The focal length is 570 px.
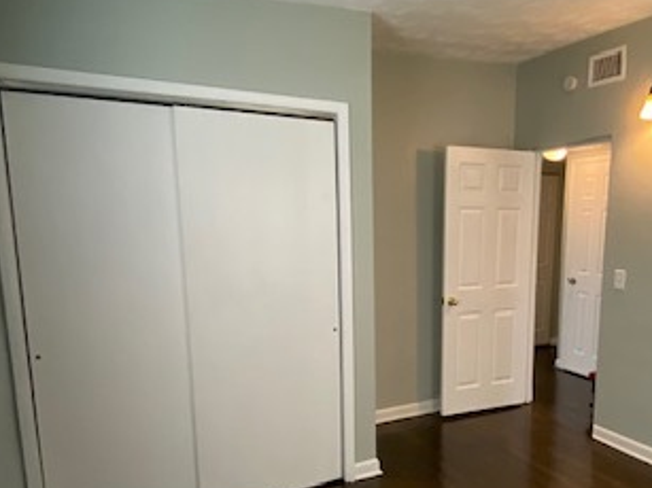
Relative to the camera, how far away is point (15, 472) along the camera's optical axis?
2.39 m

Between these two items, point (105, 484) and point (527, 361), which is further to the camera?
point (527, 361)

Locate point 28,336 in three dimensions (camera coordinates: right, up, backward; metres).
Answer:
(-1.20, -0.41, -2.63)

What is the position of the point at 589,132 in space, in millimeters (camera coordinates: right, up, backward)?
(1662, 697, -3453)

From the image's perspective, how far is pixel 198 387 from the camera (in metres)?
2.84

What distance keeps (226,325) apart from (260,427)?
0.56m

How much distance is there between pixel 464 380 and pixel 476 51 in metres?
2.26

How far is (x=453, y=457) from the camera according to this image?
3.28m

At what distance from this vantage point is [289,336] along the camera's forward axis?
2.99 meters

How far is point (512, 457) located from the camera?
10.6ft

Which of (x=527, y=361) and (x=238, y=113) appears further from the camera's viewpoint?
(x=527, y=361)

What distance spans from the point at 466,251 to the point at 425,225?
0.34 m

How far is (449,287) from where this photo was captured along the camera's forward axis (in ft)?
12.9

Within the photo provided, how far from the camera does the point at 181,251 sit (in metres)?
2.80

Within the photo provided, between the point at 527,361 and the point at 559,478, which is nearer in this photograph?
the point at 559,478

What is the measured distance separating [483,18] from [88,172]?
2.07 metres

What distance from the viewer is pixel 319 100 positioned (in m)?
2.95

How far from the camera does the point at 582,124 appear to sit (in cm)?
350

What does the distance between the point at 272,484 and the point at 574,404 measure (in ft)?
8.15

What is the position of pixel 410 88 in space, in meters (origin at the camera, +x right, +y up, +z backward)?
(0.61, 1.03, -3.96)

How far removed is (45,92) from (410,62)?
2.20m
